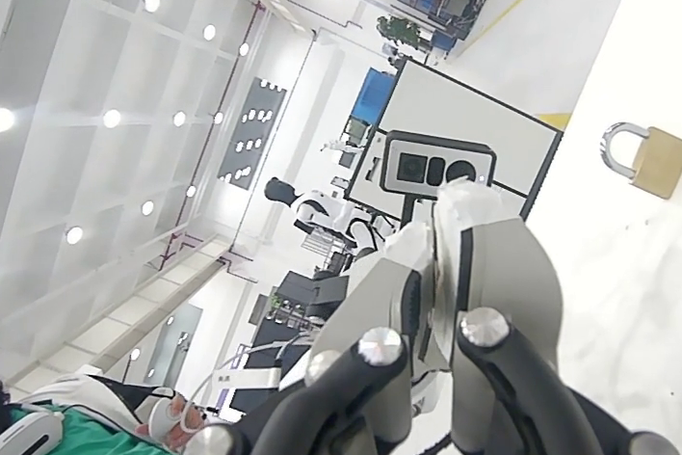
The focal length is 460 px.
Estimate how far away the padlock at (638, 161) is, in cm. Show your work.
Real size: about 4.3 cm
Endpoints: (630, 181), (654, 127)
Size in the image = sqrt((654 - 630)^2 + (181 - 127)^2) = 59 px
Distance from the camera = focal length * real size / size in the image = 460 * 4.3 / 59 = 33.5 cm
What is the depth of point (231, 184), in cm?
600.1
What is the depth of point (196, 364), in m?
5.684
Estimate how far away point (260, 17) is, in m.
5.793
